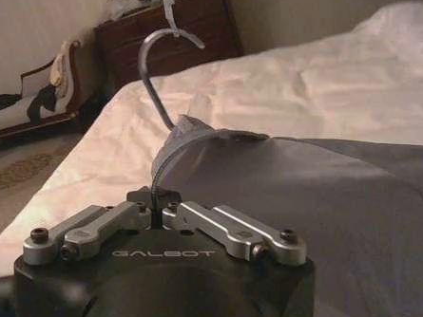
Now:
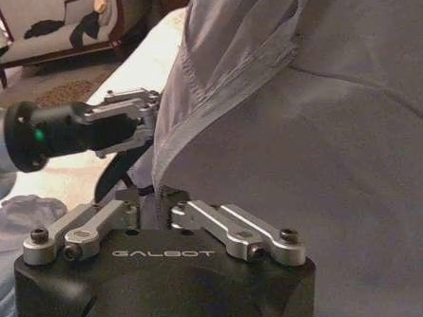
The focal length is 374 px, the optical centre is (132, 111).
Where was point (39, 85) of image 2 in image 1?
out of view
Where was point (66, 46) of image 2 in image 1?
[23, 119]
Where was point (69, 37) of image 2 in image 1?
[27, 111]
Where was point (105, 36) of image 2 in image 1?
[62, 108]
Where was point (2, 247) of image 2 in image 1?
out of view
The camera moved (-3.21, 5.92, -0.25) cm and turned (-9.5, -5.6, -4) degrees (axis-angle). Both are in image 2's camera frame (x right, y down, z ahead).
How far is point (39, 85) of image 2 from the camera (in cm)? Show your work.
Same point in image 1: out of view, so can't triangulate
Estimated depth ≈ 382.6 cm
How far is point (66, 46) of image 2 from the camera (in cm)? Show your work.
Same point in image 1: (23, 119)
Lens distortion: small
With the camera's turn undone = (23, 119) rotated by (9.5, 5.6, 4) degrees = (63, 51)
Shift in y = 51 - 46 = 5 px, too small to triangulate
Estimated depth ≈ 358.0 cm
